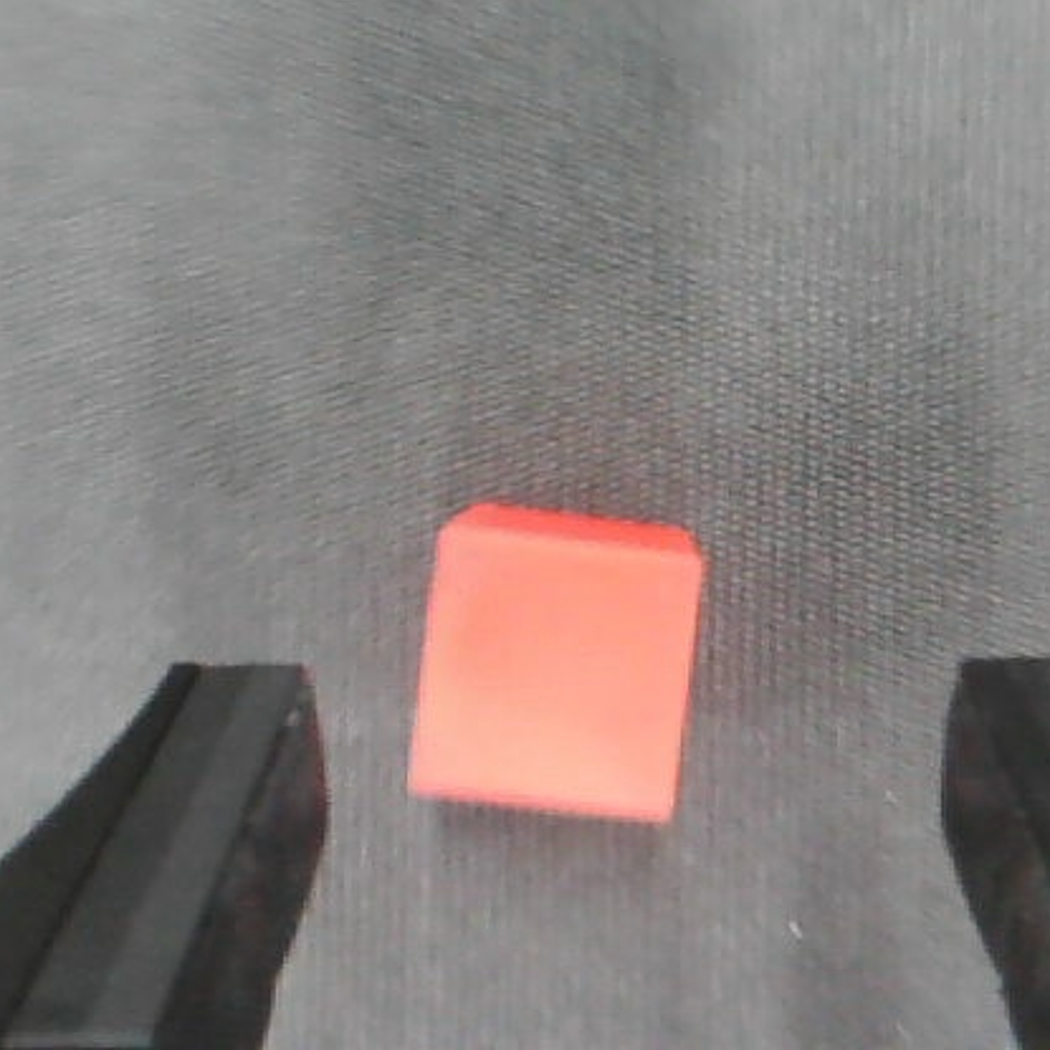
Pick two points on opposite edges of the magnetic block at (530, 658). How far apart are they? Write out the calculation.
Actual size ~ 3.3 cm
Edge pixels: (426, 646), (690, 678)
Apparent size = sqrt((690 - 426)**2 + (678 - 646)**2) = 266 px
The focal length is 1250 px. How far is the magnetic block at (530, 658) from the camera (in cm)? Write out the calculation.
Distance from the camera = focal length * actual size / apparent size = 1250 * 3.3 / 266 = 15.5 cm
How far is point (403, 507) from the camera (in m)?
0.19
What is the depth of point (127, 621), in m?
0.19
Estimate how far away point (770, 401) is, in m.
0.19
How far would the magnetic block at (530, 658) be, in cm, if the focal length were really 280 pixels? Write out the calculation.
Distance from the camera = focal length * actual size / apparent size = 280 * 3.3 / 266 = 3.5 cm
